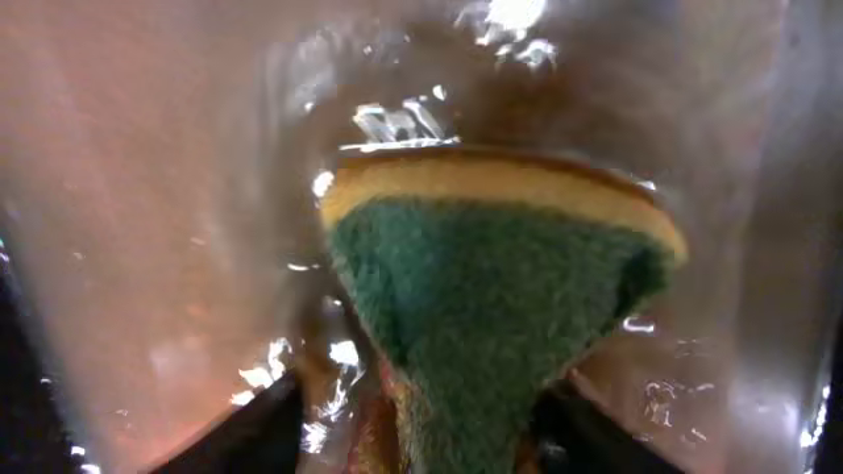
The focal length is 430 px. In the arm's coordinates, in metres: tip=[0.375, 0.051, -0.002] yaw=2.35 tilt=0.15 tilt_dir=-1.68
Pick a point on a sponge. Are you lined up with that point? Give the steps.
Sponge: at (498, 252)
Going straight down, the gripper lands at: (416, 392)
Offset right in the picture ≈ 0.014 m
Offset up in the picture ≈ 0.040 m
Picture right, in the arm's axes = (cos(yaw), sin(yaw)) = (cos(2.35), sin(2.35)) = (-0.703, 0.711)
Picture up, in the arm's axes = (-sin(yaw), cos(yaw)) = (-0.711, -0.703)
Move = offset right × picture right + offset up × picture up = 0.014 × (-0.703, 0.711) + 0.040 × (-0.711, -0.703) = (-0.038, -0.018) m
Goal = tip + move = (0.375, 0.051) + (-0.038, -0.018) = (0.337, 0.033) m
Length of the move = √((-0.038)² + (-0.018)²) = 0.042 m
Lined up (within 0.02 m)? 0.042 ≥ 0.02, so no
